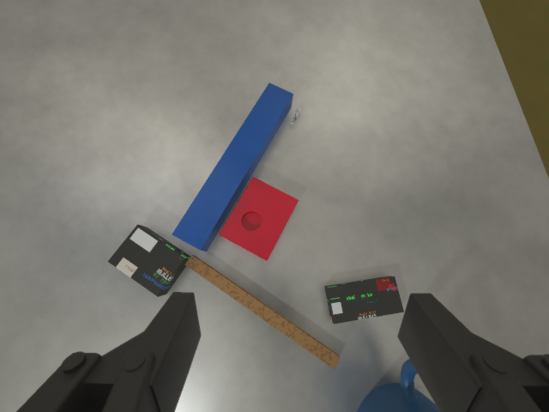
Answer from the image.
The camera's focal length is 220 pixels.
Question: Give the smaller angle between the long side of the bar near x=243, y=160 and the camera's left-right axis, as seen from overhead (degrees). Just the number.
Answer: 63

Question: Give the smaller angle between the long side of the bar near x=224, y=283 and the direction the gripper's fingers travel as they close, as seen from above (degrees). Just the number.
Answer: 32

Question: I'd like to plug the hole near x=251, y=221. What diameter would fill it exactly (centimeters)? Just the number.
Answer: 2.0

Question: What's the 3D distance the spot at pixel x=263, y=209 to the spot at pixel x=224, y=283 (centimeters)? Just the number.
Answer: 8.1

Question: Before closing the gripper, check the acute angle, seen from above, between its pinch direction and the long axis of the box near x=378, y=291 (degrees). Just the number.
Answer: 8

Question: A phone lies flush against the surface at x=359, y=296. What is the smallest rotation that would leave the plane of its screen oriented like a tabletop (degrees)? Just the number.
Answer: 0

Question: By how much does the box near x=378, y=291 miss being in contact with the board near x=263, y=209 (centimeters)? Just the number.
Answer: 6.2

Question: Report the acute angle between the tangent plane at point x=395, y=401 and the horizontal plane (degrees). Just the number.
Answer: 90

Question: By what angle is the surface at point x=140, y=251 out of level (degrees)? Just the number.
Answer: 0

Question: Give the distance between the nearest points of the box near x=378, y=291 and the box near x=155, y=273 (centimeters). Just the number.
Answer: 13.5

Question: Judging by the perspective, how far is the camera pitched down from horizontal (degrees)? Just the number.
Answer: 75

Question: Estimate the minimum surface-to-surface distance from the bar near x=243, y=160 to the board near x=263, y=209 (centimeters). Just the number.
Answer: 0.5

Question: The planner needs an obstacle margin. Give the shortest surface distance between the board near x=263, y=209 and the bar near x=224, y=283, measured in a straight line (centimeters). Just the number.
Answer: 3.0

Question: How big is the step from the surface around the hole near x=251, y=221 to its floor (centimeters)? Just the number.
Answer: 0.6

